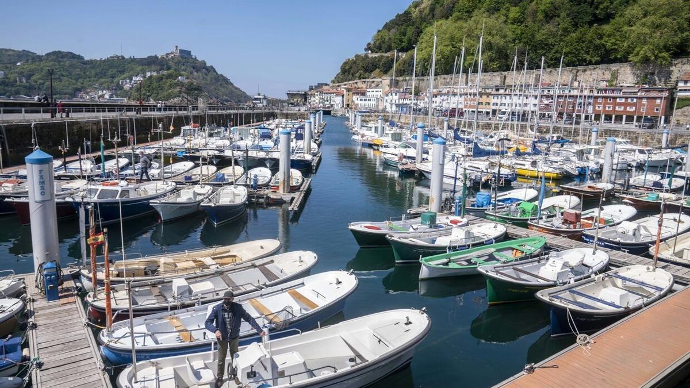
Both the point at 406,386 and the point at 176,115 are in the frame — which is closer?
the point at 406,386

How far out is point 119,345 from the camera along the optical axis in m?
10.6

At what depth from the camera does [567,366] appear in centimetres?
1017

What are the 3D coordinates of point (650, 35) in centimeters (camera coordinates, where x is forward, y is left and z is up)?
(7400, -4922, 2556)

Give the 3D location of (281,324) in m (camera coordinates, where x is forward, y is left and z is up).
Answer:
(11.78, 1.63, -3.35)

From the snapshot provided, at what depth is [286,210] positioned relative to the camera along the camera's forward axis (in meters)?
29.6

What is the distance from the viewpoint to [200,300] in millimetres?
13078

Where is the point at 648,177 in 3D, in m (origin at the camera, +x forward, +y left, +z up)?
(37.91, -25.07, 1.33)

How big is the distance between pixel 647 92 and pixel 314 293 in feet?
232

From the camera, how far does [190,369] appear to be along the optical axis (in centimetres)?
950

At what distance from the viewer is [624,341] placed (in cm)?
1134

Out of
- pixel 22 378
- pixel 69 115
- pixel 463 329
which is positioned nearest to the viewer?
pixel 22 378

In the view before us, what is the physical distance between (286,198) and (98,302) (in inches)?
730

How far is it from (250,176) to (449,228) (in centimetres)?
1735

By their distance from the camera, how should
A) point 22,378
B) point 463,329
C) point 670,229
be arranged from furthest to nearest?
point 670,229 > point 463,329 > point 22,378

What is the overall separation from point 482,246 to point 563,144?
4366 cm

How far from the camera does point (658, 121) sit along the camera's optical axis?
6538 centimetres

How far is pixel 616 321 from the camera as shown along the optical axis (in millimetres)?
13711

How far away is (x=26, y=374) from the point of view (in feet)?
34.0

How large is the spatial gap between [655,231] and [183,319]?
872 inches

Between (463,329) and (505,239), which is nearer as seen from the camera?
(463,329)

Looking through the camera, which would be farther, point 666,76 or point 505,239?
point 666,76

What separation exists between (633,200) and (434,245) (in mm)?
19916
